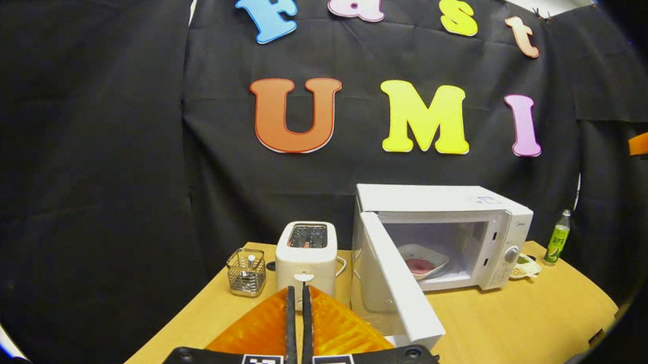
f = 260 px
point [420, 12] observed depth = 78.4 cm.
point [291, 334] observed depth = 8.7 cm.
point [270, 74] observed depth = 82.6 cm.
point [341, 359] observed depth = 6.5 cm.
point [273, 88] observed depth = 83.0 cm.
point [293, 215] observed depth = 87.3 cm.
